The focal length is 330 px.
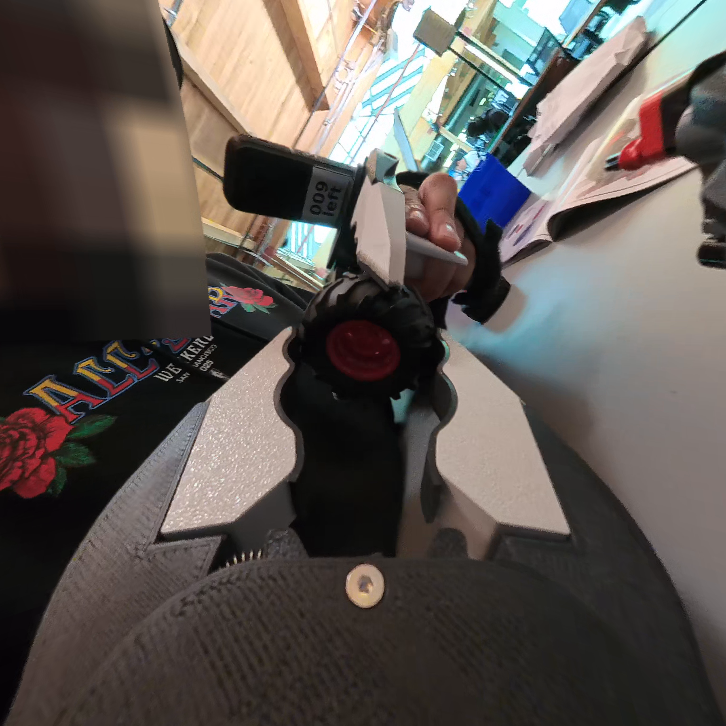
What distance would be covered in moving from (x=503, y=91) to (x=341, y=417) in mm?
4952

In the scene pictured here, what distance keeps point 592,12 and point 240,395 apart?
2652 mm

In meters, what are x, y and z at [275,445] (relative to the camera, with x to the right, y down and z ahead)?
(-0.021, 0.020, 0.078)

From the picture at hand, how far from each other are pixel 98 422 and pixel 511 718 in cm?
26.0

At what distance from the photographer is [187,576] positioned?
5.5 cm

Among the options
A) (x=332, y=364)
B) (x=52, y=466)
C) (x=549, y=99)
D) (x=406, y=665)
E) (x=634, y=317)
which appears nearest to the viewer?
(x=406, y=665)

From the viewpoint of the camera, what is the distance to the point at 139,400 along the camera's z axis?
23.5cm

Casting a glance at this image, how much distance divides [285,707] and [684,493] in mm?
119

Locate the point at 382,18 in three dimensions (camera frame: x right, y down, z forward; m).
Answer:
(0.262, -4.751, 4.432)

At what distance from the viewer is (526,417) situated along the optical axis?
0.086m

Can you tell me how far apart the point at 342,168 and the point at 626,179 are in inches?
8.11

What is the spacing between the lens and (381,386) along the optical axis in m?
0.136

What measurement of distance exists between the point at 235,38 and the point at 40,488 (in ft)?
14.618

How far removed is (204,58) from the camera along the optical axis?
295.4cm

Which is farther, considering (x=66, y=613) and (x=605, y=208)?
(x=605, y=208)

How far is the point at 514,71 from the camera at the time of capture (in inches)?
143.93

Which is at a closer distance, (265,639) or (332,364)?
(265,639)

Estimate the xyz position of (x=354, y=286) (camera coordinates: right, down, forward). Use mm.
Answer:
(-3, -28, 120)

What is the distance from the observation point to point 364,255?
12.8 cm

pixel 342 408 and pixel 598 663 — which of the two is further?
pixel 342 408

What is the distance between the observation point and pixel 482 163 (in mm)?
547

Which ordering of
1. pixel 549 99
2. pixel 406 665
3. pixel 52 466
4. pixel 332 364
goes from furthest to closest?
pixel 549 99
pixel 52 466
pixel 332 364
pixel 406 665

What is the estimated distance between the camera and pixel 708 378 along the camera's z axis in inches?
4.32
